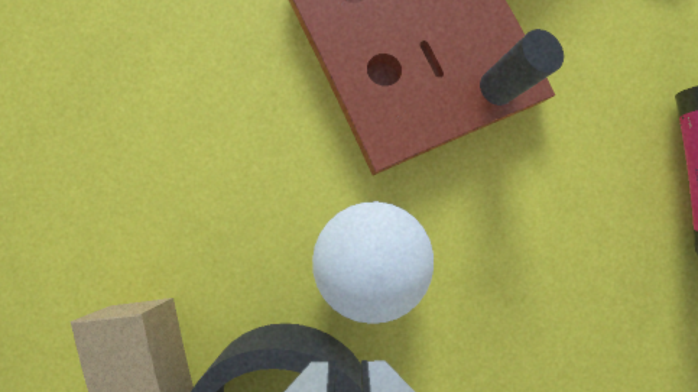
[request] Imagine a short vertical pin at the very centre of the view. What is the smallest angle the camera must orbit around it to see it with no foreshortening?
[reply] About 86°
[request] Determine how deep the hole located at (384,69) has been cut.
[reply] About 1.5 centimetres
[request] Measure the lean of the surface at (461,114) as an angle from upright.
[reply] About 90°
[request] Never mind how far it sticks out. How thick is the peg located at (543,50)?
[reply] About 2.0 centimetres
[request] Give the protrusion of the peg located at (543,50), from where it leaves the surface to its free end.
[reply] About 5.6 centimetres
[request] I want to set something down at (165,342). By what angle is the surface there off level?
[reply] About 90°
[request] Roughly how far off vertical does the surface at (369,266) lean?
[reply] About 81°
